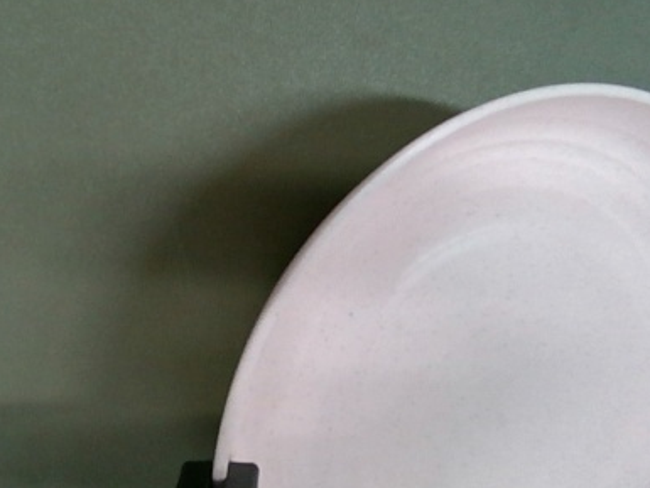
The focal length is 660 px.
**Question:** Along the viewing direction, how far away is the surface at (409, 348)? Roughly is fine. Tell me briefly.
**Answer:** 195 mm, roughly.

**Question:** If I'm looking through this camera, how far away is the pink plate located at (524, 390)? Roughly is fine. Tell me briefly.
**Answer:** It's 212 mm away.

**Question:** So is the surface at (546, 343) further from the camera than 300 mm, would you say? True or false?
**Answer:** False

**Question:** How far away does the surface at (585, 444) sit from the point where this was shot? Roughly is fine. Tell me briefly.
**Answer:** Estimated at 221 mm.

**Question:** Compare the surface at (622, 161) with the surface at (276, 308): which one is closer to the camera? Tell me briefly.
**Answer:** The surface at (276, 308) is closer.

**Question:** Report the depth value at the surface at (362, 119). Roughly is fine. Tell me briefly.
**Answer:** 200 mm, roughly.

